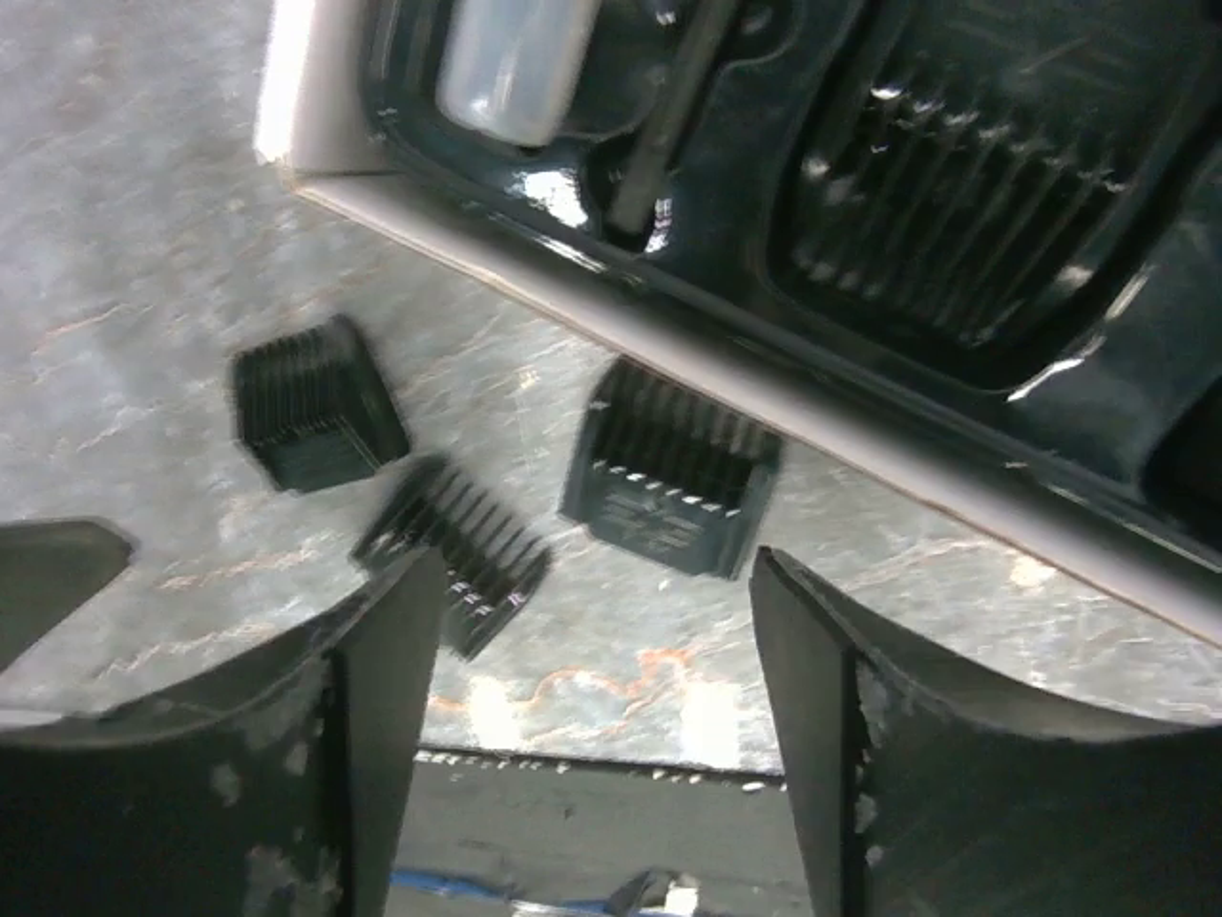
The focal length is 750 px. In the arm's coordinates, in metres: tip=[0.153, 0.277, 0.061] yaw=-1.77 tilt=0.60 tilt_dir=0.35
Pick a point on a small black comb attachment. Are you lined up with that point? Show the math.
Small black comb attachment: pixel (499, 562)
Spot straight below the gripper: (649, 496)
Error right in the image: about -0.047 m
Error up in the image: about -0.031 m
Image right, in the arm's axes = (cos(yaw), sin(yaw)) = (cos(-1.77), sin(-1.77)) = (-0.198, -0.980)
Image up, in the arm's axes = (-sin(yaw), cos(yaw)) = (0.980, -0.198)
Move = error right * image right + error up * image up = -0.047 * (-0.198, -0.980) + (-0.031) * (0.980, -0.198) = (-0.021, 0.052) m
Target = tip + move = (0.153, 0.277) + (-0.021, 0.052) = (0.132, 0.329) m
Distance to move = sqrt((-0.021)^2 + 0.052^2) = 0.056 m
Lined up (within 0.02 m)? 0.056 >= 0.02, so no
